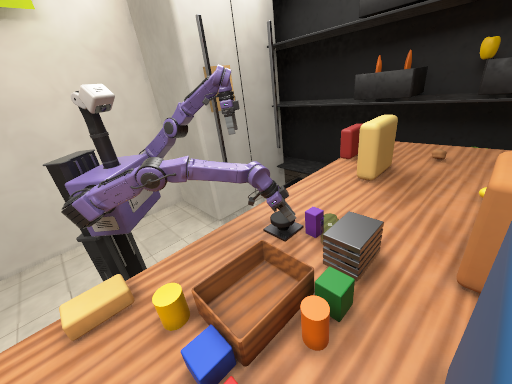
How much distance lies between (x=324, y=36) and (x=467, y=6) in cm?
102.9

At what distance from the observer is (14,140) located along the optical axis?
1.965m

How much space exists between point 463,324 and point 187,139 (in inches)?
92.86

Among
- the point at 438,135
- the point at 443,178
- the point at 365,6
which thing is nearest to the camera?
the point at 443,178

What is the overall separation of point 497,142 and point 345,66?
1.399 metres

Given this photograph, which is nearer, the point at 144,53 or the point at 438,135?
the point at 438,135

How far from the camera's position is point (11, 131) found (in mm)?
1941

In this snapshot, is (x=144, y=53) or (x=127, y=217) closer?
(x=127, y=217)

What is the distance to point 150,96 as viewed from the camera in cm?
261.2

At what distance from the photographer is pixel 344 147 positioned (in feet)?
5.009

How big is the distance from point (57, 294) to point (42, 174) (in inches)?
43.35

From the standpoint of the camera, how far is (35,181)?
2.117 m

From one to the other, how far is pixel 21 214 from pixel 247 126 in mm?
2296

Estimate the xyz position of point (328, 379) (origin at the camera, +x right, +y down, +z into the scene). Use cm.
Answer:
(14.3, 36.9, 45.1)

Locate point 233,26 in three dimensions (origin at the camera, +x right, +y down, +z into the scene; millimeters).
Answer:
(-208, -1528, 2113)

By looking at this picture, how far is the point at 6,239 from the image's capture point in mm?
2076

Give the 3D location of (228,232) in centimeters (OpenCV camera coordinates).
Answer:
(-11.4, 16.7, 94.5)

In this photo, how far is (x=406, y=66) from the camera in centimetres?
180.5

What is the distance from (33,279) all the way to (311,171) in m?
2.929

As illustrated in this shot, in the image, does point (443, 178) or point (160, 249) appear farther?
point (160, 249)

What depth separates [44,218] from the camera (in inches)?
87.56

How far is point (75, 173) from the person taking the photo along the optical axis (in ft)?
3.045

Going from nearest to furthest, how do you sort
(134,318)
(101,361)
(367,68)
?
(101,361)
(134,318)
(367,68)
